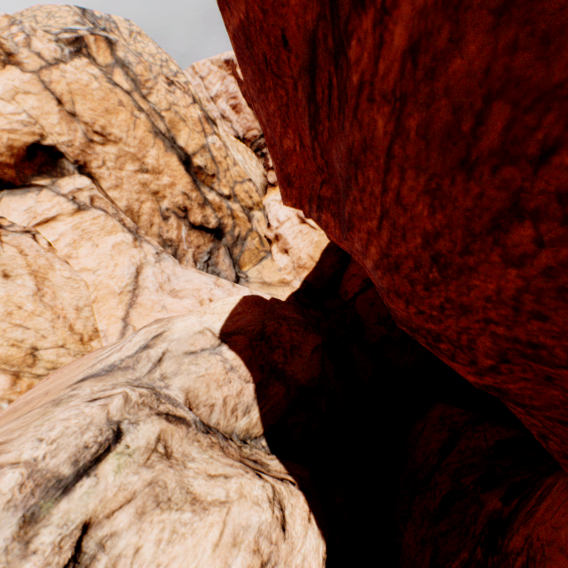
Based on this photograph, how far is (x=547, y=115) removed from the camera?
107 cm

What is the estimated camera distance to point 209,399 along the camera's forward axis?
6.30m

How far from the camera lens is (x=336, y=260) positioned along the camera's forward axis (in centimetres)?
2250

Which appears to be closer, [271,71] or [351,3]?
[351,3]

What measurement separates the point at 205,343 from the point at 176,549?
11.7ft

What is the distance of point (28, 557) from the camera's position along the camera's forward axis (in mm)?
3436

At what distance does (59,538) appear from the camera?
3648 mm

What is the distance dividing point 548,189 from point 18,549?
6.06 meters

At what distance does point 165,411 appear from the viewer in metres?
5.43

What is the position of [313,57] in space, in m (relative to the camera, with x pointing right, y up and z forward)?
(0.24, 1.86, 2.33)

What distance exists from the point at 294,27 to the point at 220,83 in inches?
1648

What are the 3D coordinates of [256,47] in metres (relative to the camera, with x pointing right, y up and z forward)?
(-0.26, 2.26, 2.71)

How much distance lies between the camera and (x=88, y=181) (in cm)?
1402

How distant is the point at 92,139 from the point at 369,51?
18.3 m

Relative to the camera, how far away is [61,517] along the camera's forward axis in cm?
376

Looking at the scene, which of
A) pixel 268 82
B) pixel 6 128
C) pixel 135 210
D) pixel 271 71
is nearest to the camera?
pixel 271 71

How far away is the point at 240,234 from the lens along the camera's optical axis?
22531mm

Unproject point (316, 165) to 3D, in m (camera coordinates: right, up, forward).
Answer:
(0.39, 1.44, 3.46)

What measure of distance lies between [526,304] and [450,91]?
3.85 feet

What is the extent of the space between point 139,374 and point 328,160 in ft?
18.6

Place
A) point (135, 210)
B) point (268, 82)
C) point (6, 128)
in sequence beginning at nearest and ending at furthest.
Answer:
1. point (268, 82)
2. point (6, 128)
3. point (135, 210)

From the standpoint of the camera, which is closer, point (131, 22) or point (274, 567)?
point (274, 567)

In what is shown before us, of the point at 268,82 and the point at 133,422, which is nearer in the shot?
the point at 268,82
